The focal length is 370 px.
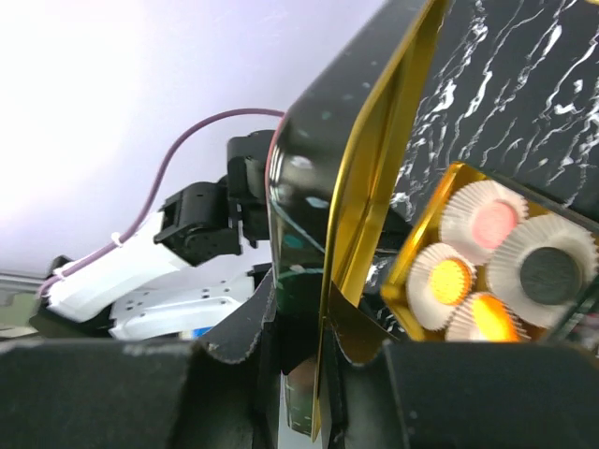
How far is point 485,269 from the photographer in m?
0.35

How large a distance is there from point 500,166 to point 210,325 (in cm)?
39.9

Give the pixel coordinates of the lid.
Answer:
(374, 158)

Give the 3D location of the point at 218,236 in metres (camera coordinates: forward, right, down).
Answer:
(0.373, -0.086, 0.008)

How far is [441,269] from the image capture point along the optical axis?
0.39 metres

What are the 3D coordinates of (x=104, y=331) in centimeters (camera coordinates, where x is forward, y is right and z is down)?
(46.6, -25.5, 13.2)

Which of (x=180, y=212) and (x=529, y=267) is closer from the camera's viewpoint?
(x=529, y=267)

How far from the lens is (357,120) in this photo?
7.6 cm

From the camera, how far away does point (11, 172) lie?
26.06 inches

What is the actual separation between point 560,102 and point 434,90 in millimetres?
186

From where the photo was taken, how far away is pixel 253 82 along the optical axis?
2.221 ft

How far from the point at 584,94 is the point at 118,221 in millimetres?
772

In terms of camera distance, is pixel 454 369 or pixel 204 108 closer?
pixel 454 369

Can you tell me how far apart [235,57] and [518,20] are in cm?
44.6

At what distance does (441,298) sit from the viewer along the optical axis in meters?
0.38

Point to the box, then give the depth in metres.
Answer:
(419, 245), 0.419 metres

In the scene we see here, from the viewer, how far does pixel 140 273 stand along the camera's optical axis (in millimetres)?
411

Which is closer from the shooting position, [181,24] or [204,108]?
[181,24]

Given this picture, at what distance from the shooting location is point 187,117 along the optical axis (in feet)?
2.23
